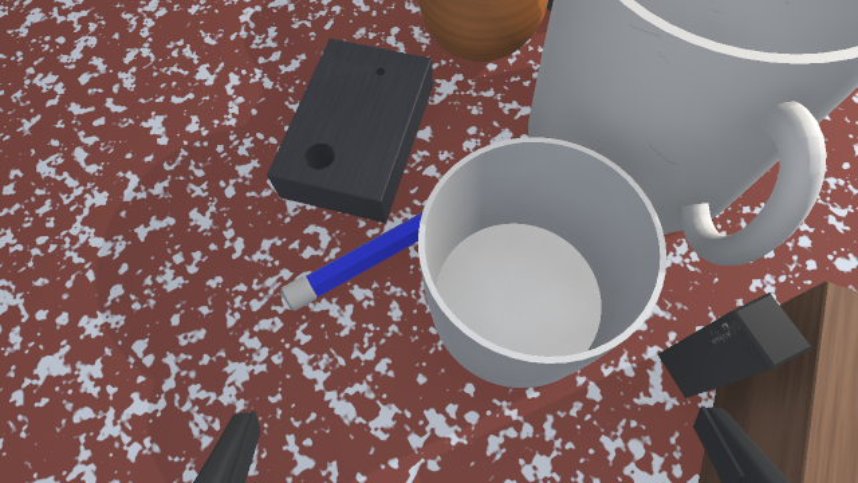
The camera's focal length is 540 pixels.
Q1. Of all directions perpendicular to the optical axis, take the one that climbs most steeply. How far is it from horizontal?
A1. 24 degrees

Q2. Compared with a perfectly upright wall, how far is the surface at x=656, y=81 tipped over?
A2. 0 degrees

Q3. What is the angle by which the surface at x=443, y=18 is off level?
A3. 77 degrees

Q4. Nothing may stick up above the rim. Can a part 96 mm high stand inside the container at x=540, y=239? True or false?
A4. False

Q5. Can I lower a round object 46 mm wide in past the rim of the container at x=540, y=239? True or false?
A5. True

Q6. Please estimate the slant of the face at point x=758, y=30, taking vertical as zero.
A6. 1 degree

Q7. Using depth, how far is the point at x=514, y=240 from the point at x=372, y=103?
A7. 82 mm

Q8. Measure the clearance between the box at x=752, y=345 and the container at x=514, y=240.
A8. 19 mm

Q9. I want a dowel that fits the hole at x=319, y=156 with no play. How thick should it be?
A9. 12 mm

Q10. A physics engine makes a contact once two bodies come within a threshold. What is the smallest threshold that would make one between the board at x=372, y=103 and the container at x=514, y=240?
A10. 27 mm

